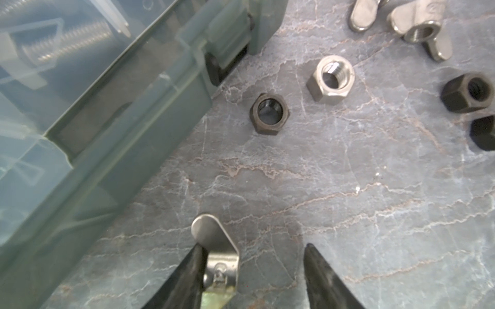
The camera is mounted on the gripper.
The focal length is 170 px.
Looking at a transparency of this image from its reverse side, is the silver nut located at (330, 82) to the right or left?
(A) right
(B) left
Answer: (B) left
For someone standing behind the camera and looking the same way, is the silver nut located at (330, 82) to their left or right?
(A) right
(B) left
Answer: (A) right
